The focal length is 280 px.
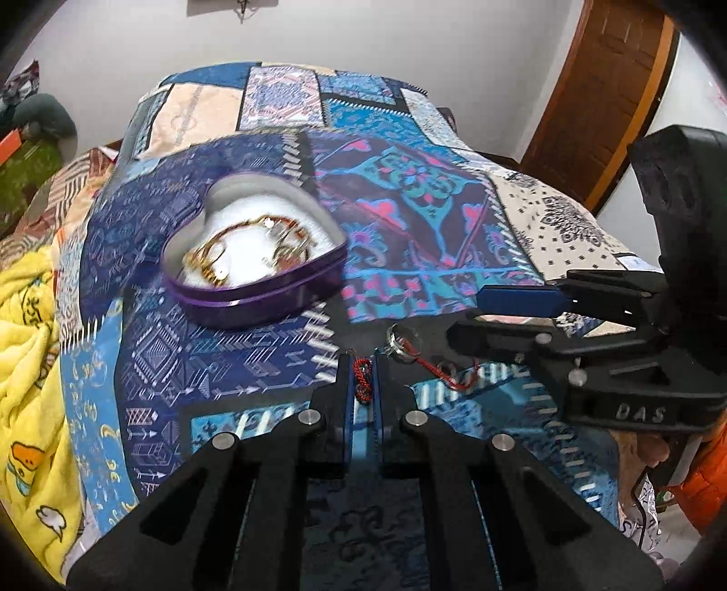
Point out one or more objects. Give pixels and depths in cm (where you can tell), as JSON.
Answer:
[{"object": "heart tin", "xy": [253, 290], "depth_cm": 12.0}, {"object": "bedspread", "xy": [253, 358], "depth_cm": 12.5}, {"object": "silver ring", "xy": [395, 345]}]

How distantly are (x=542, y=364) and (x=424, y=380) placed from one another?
0.07 m

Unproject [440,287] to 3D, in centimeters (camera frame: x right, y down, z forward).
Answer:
(5.2, -0.4, 19.0)

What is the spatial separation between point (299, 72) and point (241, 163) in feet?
1.80

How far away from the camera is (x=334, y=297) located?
0.529 ft

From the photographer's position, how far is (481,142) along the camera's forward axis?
1.69 m

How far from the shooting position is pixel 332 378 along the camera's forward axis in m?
0.13

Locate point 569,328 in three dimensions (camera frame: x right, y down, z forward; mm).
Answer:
(171, 30, 186)

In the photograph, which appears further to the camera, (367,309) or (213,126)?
(213,126)

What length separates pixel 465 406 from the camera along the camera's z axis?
0.442 feet

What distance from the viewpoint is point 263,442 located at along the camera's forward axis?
0.228ft

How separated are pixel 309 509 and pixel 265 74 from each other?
2.512 ft

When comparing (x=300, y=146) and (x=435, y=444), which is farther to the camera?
(x=300, y=146)

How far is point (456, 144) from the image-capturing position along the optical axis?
0.56 m

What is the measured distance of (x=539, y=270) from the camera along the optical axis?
0.24 metres

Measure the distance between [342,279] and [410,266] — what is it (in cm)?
5.3

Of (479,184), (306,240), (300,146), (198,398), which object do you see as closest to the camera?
(198,398)

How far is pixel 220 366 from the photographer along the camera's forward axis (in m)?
0.12
